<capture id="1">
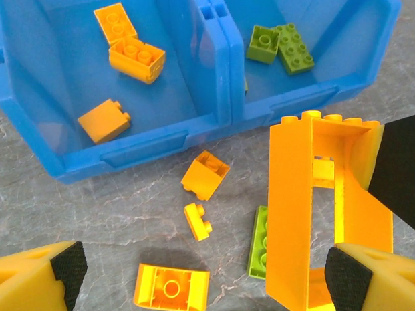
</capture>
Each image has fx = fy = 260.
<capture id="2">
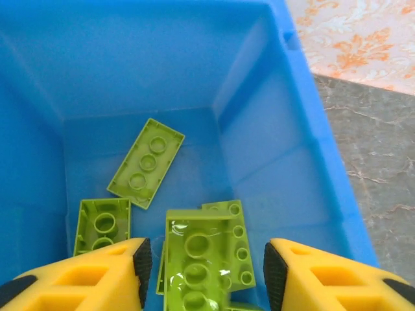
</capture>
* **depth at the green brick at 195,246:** 170 millimetres.
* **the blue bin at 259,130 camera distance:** 157 millimetres.
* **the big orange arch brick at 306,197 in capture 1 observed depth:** 129 millimetres.
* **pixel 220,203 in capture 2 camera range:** 196 millimetres.
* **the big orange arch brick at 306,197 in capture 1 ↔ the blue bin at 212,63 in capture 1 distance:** 119 millimetres.
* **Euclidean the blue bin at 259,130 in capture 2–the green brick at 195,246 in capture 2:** 87 millimetres.
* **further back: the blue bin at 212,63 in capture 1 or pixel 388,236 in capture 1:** The blue bin at 212,63 in capture 1.
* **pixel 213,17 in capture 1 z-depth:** 192 millimetres.
